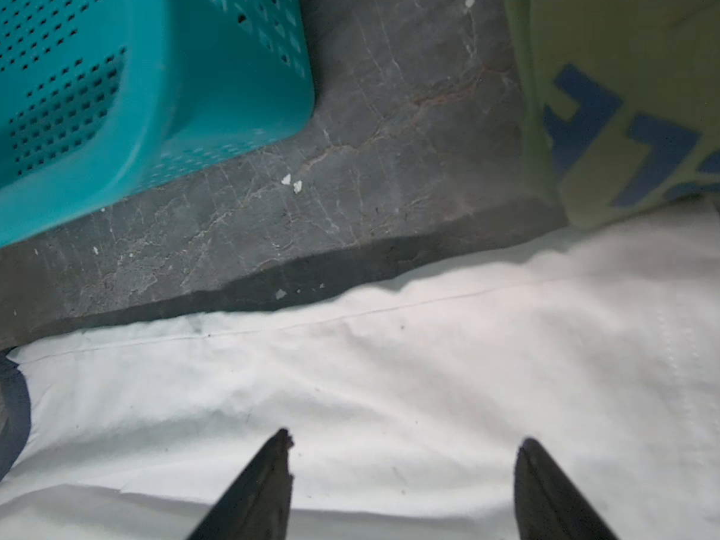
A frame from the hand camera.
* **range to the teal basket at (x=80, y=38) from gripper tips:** 11.5 inches.
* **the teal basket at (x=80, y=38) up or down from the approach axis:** Up.
